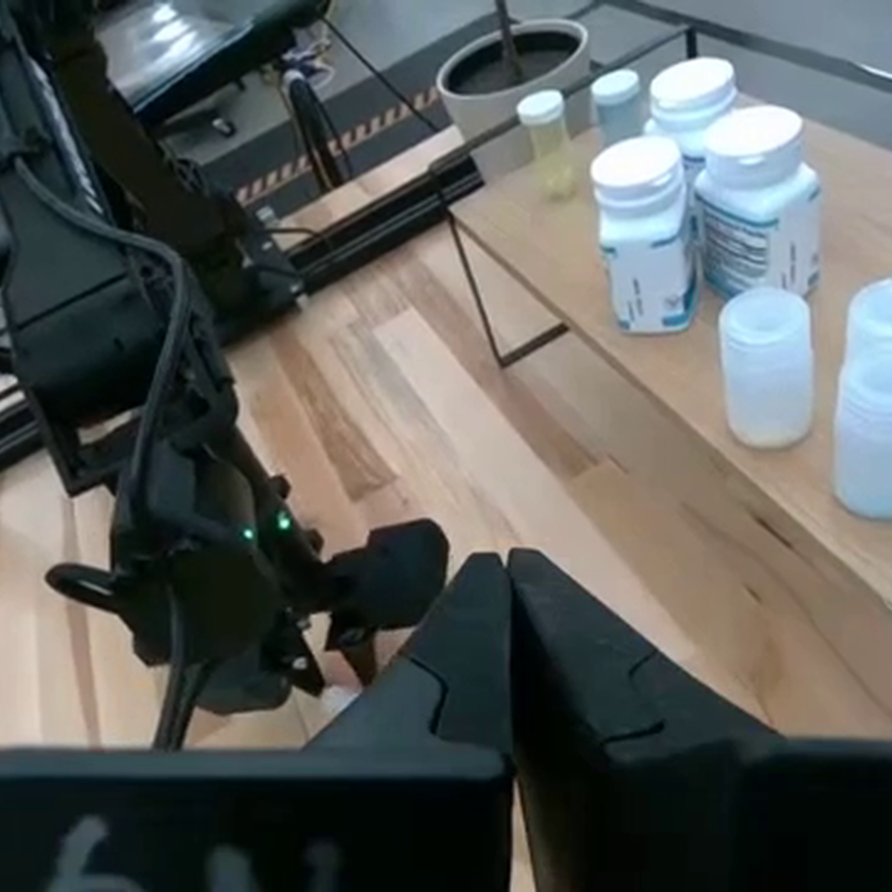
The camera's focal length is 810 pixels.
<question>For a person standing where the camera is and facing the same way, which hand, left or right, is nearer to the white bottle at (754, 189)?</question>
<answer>right</answer>
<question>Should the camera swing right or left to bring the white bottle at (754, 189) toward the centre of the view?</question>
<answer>right</answer>
